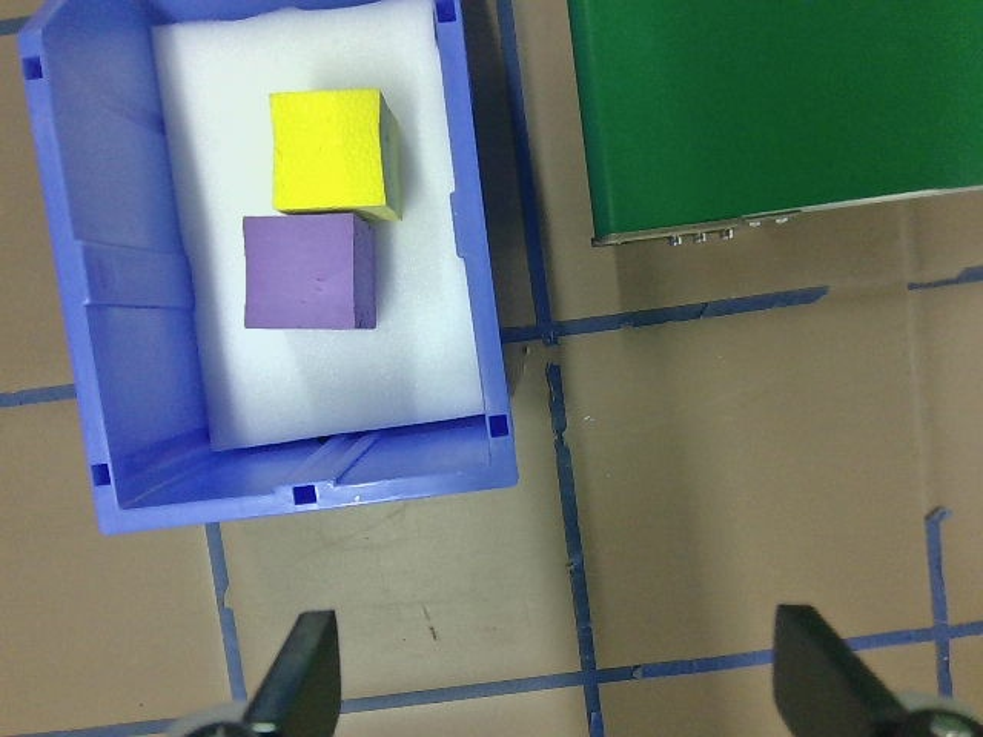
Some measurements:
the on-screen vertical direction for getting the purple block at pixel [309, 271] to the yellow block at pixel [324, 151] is up
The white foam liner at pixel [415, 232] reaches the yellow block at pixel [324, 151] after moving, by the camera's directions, 1.5 inches to the left, 1.2 inches up and 2.6 inches back.
